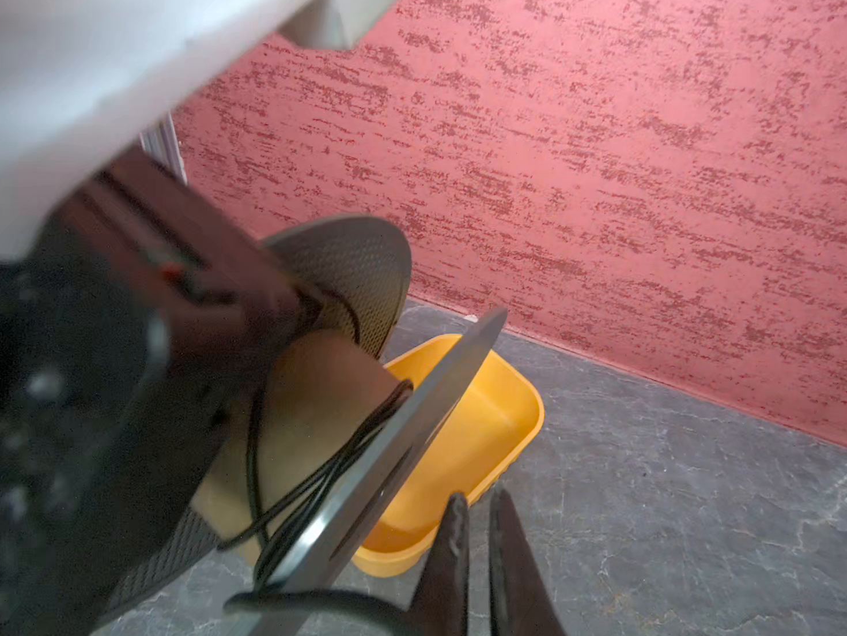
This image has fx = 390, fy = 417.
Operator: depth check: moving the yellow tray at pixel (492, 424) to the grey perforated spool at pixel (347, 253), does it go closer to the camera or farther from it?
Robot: closer
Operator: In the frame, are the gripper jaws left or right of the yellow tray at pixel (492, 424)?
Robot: left
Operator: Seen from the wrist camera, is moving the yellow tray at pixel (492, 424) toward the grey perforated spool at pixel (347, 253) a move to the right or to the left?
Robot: left
